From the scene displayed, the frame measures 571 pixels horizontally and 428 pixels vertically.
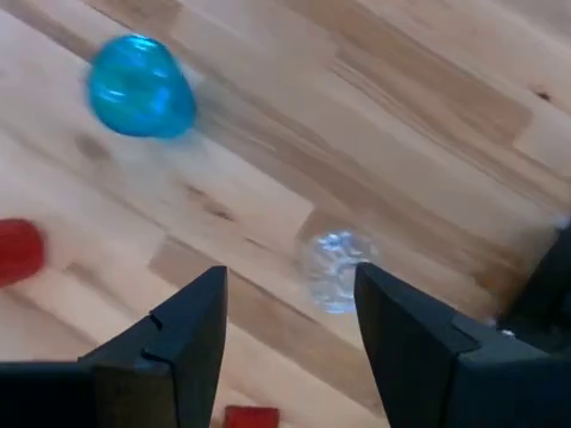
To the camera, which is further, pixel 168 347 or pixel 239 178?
pixel 239 178

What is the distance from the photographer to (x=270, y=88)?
1.120 feet

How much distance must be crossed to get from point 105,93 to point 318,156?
0.18 metres

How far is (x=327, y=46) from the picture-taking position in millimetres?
339

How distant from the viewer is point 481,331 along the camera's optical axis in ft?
0.23

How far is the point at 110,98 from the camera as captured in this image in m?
0.25

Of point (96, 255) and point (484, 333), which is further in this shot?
point (96, 255)

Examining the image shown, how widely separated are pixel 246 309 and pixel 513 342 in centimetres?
30.5

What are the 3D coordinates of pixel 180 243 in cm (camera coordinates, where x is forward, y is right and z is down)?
(35.2, -9.8, 2.7)

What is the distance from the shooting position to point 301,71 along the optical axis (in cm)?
34.0

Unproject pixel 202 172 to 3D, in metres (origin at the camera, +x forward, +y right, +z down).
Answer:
(0.347, -0.076, -0.037)

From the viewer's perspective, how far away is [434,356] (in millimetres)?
69

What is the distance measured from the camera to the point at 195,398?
7.0 centimetres

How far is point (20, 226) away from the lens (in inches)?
13.10

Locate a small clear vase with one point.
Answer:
[334,268]

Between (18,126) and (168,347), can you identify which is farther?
(18,126)

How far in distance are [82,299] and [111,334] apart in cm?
4.4

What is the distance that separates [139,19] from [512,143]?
1.128 feet
